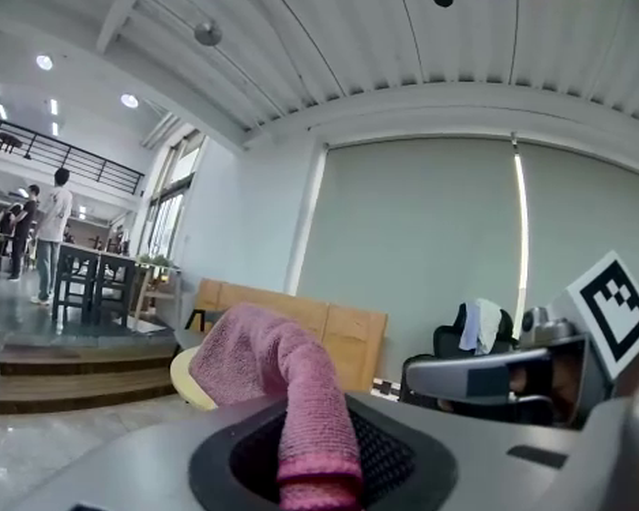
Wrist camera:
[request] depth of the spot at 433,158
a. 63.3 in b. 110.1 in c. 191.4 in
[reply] a.
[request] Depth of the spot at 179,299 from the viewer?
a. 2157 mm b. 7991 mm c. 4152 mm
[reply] a.
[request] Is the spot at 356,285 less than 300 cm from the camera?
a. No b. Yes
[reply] b.
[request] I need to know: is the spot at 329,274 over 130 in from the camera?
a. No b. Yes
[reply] a.
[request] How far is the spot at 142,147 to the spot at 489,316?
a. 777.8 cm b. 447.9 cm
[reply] a.
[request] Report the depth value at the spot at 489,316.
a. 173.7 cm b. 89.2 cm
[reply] b.
